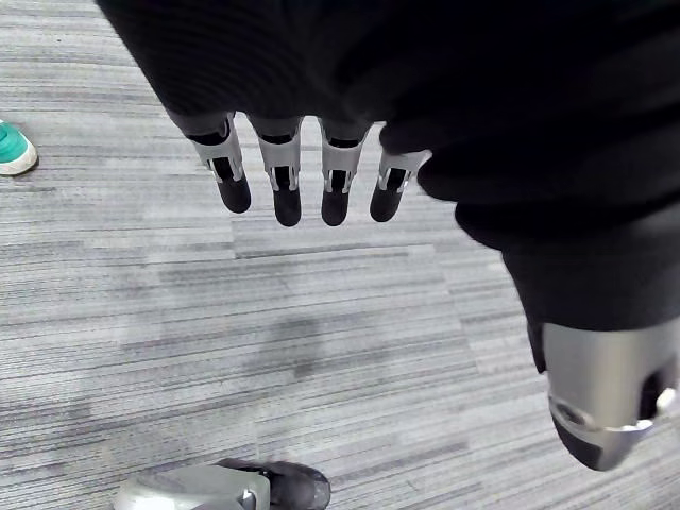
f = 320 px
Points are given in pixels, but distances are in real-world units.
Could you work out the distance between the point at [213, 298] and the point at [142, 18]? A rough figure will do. Roughly 59 centimetres in a straight line.
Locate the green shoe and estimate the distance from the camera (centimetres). [13, 149], 56 centimetres
